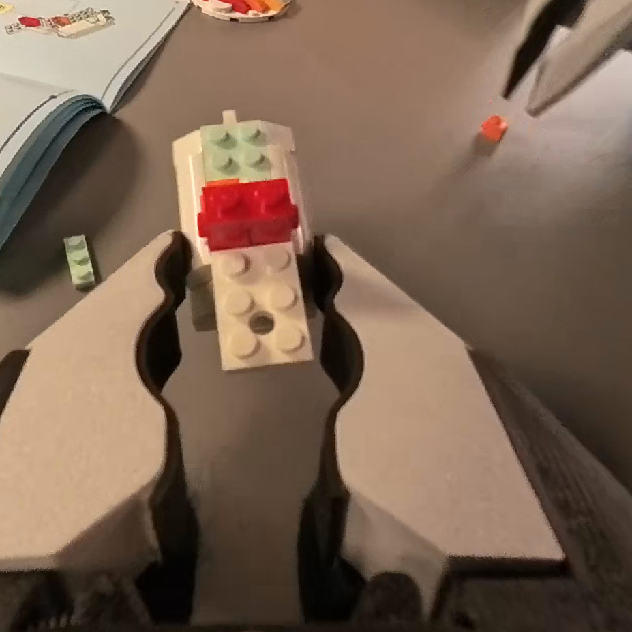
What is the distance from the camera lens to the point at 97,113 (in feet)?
0.81

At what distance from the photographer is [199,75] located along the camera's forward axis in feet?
0.94

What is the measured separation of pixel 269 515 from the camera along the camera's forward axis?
0.16 meters

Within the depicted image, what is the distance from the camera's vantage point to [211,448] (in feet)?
0.56

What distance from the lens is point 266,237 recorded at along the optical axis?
0.330 feet

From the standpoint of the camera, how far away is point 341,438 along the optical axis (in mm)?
80

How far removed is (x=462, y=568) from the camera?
0.07 metres

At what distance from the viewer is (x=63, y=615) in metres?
0.06

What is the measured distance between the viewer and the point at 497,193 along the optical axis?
0.27 m
